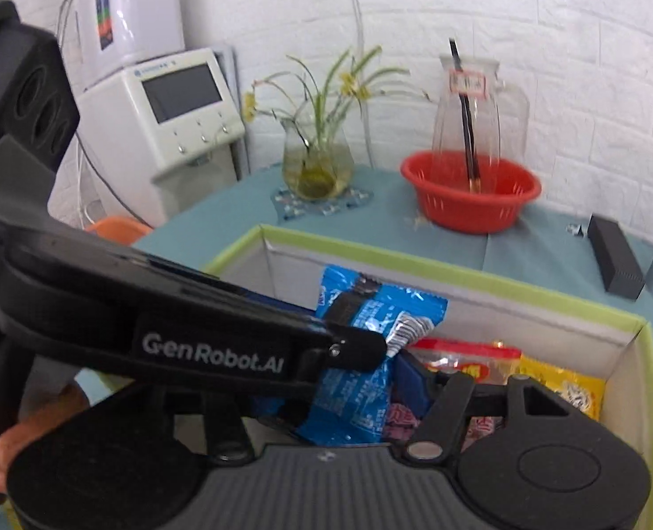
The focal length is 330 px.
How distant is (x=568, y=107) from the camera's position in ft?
1.088

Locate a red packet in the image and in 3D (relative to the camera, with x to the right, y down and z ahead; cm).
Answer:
[464, 361], at (7.7, 5.3, 16.7)

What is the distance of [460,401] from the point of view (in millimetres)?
75

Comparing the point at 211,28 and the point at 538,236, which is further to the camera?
the point at 211,28

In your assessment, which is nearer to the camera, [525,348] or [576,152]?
[525,348]

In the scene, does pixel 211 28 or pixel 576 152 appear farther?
pixel 211 28

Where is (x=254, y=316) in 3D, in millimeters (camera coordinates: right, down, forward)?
(-15, 11, 69)

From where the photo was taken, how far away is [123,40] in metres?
0.429

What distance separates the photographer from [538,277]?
0.980 ft

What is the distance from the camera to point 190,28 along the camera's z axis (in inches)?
23.19

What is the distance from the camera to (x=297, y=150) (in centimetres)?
47.4

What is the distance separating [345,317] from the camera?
142 mm

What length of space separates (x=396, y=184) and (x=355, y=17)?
0.967 ft

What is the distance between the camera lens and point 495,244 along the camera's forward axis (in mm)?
354

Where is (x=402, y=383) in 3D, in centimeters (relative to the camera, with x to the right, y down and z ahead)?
(3.1, 4.8, 12.5)

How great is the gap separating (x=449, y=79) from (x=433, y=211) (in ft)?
0.550

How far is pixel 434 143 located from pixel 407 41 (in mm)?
178

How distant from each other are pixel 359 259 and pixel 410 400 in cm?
11.4
